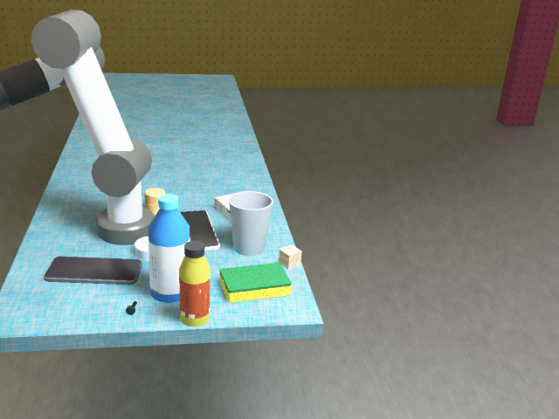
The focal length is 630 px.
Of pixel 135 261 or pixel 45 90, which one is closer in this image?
pixel 135 261

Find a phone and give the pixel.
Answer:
[93, 271]

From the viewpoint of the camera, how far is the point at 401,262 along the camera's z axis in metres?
2.370

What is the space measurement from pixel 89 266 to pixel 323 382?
0.895 m

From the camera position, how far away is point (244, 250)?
1.134 m

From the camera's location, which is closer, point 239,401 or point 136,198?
point 136,198

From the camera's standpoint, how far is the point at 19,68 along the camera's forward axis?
1.168 m

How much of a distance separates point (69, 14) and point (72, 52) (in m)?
0.070

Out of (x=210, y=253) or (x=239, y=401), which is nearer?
(x=210, y=253)

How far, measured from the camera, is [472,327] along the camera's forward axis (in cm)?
201.4

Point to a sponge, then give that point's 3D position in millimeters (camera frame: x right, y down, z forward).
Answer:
(254,282), at (-40, 118, 1014)

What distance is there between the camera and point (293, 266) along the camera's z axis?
1110 millimetres

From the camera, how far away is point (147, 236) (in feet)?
3.755

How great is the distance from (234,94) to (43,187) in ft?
3.841

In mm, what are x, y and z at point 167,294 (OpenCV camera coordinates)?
(-177, 134, 985)

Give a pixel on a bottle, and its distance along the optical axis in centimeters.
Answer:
(194, 285), 90.8 centimeters

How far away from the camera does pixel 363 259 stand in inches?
93.40

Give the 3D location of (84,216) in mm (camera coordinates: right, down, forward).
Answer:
(-390, 13, 1248)

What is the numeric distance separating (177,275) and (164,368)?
2.832 ft

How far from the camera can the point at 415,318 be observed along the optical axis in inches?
80.49
